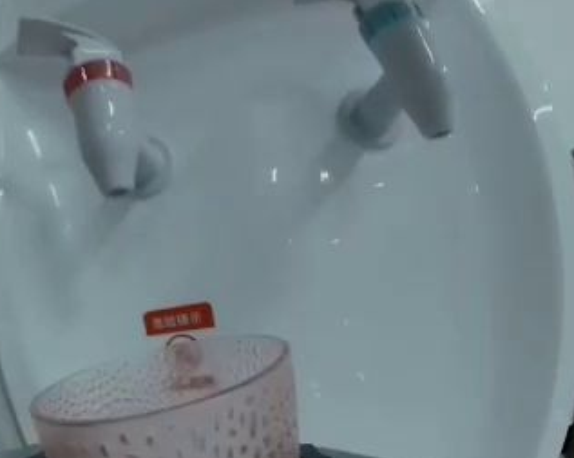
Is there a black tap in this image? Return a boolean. False
How distant is the point at (404, 143) from the point at (373, 408)? [inches] 4.9
Point to a red tap. (104, 124)
